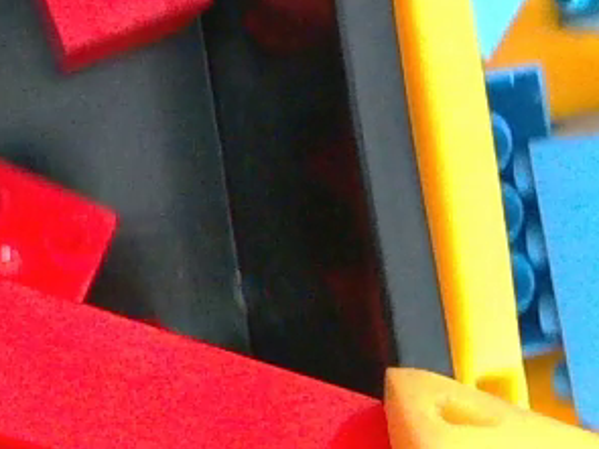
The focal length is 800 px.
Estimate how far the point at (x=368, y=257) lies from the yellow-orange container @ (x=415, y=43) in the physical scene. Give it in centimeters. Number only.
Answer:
3.2
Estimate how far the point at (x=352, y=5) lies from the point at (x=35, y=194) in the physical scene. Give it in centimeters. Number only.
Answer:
6.5
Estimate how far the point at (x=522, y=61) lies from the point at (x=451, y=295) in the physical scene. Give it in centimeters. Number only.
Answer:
10.9
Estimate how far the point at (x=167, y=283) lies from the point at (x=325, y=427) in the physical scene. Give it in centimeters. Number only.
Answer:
10.7
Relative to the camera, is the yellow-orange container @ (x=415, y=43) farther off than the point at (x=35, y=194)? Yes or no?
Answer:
No
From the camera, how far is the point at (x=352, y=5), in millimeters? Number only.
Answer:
118
